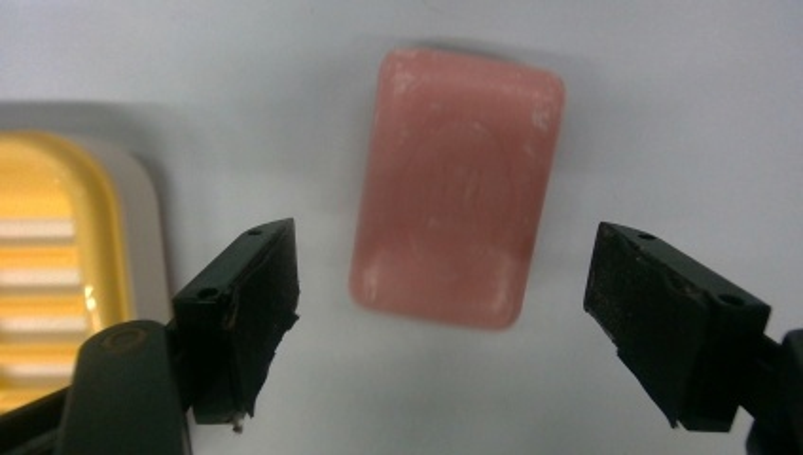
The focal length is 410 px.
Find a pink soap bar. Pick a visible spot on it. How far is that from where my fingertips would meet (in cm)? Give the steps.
Where the fingertips would meet: at (433, 251), depth ~ 11.2 cm
Pink soap bar: at (455, 222), depth ~ 11.6 cm
Ahead = object depth - fingertip depth = 11.6 - 11.2 = 0.4 cm
Right of the fingertips ~ 0.7 cm
Down from the fingertips ~ -0.8 cm
Distance = sqrt(ahead**2 + right**2 + down**2) = sqrt(0.4**2 + 0.7**2 + (-0.8)**2) = 1.1 cm
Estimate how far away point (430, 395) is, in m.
0.158
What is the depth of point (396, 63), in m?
0.111
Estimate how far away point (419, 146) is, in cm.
11.3
